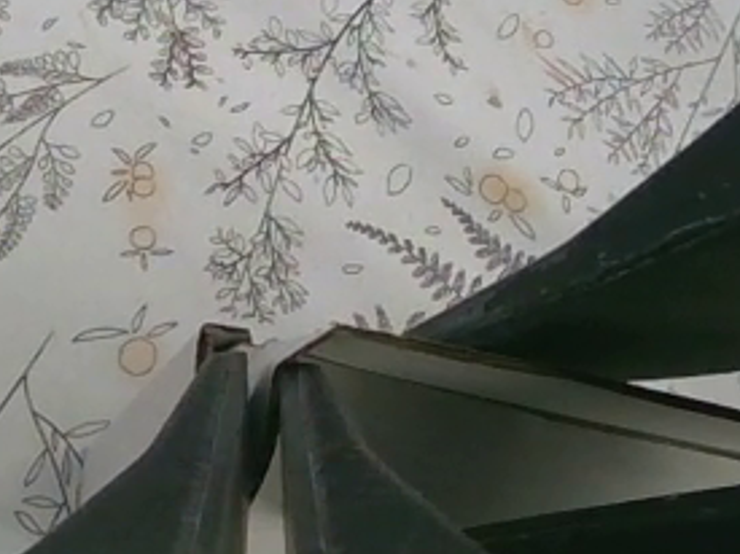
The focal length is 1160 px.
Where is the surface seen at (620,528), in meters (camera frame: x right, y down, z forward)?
(0.027, 0.028, 0.131)

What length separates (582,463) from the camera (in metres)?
0.166

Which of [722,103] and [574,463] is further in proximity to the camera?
[722,103]

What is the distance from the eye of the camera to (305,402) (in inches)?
5.01

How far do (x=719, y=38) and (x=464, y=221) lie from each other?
0.409 ft

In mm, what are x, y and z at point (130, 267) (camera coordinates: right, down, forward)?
(-53, -2, 250)

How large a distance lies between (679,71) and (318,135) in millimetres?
125

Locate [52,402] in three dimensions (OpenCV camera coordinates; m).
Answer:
(-0.065, 0.025, 0.231)

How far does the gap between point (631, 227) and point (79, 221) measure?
0.145m

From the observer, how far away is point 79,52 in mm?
266

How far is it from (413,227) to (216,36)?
0.223 feet

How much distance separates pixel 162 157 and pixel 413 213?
0.064 metres

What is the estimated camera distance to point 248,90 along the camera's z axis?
0.925 feet

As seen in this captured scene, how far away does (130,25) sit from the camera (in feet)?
0.903

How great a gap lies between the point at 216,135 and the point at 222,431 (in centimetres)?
16.6

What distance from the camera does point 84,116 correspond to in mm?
260

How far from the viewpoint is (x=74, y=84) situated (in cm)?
26.2

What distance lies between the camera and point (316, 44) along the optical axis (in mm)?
296

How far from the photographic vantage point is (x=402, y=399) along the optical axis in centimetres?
15.4
